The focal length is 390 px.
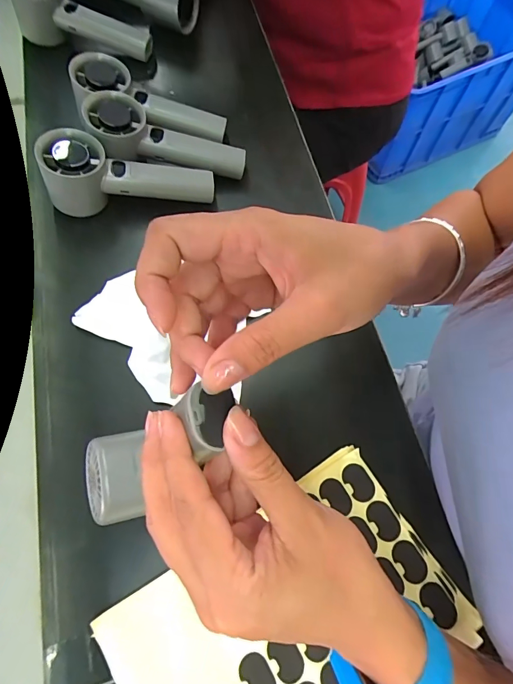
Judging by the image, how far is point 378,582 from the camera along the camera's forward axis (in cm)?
17.0

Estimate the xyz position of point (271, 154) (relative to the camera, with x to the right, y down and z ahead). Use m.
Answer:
(0.017, -0.213, 0.439)

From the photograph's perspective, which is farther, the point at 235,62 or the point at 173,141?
the point at 235,62

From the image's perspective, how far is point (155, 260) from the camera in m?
0.155

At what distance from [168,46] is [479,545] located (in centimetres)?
61.7

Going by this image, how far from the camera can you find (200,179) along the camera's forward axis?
1.285 ft

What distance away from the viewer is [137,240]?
401mm

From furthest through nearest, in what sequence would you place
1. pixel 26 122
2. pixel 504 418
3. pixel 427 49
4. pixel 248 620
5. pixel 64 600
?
pixel 427 49, pixel 26 122, pixel 64 600, pixel 504 418, pixel 248 620

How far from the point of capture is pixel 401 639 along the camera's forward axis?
0.550 feet

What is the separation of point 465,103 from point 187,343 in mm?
1477

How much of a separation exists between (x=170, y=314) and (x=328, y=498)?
21.6 centimetres

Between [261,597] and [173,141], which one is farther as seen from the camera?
[173,141]

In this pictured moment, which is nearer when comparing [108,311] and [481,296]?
[481,296]

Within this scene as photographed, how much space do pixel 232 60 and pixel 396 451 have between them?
55.0 centimetres

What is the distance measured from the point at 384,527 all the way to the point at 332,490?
47mm

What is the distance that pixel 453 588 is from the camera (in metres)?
0.286

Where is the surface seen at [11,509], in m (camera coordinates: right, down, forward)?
(-0.185, 0.126, 0.292)

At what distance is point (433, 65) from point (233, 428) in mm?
1763

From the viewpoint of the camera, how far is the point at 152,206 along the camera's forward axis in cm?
38.8

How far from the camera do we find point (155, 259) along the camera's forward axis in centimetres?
15.5

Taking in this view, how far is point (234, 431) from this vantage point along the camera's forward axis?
0.543 ft

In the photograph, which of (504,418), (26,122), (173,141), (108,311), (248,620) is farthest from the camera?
(26,122)

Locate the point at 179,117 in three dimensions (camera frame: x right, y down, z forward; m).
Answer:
(-0.081, -0.236, 0.406)
